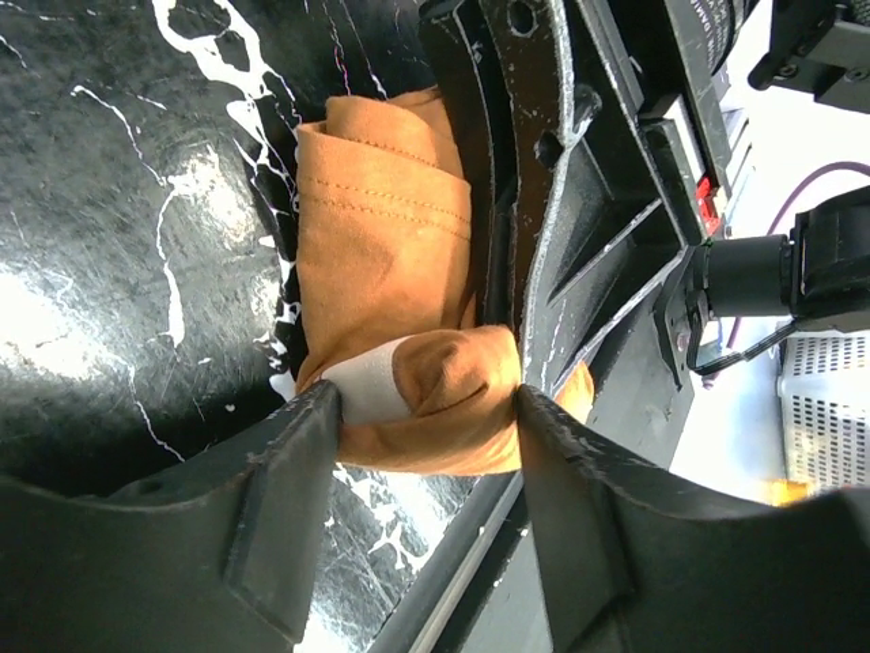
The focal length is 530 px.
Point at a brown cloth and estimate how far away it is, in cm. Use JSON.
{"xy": [427, 381], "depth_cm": 12.9}
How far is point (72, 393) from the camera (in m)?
0.111
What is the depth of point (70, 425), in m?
0.111
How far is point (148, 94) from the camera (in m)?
0.123
